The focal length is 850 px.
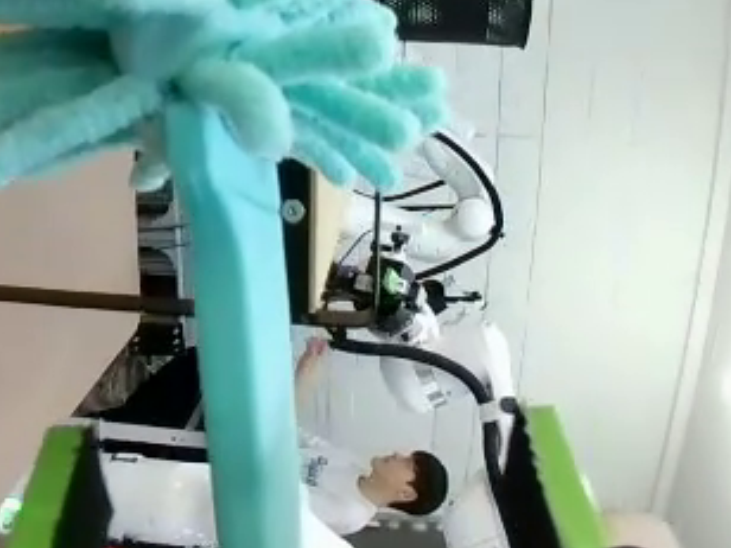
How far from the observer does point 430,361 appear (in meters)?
1.192

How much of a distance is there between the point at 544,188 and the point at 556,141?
23.0 centimetres

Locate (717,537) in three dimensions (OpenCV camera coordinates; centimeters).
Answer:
(158.0, 117.1, 349.9)

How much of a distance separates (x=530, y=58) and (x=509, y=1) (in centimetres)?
335.6

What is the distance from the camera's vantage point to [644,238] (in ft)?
12.831

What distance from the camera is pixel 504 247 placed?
402.8 centimetres

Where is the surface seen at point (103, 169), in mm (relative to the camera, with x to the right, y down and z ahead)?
(-303, -120, 955)

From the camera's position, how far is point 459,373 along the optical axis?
1.187m

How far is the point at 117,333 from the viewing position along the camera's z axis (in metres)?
1.057

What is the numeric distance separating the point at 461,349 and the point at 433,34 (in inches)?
29.37

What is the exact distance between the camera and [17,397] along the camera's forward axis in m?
0.767

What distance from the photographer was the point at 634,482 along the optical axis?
439.7cm

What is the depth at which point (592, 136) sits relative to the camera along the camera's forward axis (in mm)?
3782

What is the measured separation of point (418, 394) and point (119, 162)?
542 mm

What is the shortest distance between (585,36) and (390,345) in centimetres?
286.3

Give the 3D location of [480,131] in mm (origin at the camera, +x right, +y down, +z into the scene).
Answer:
(531, -644, 3852)

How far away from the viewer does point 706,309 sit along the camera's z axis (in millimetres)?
3948

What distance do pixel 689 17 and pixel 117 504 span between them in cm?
337.4
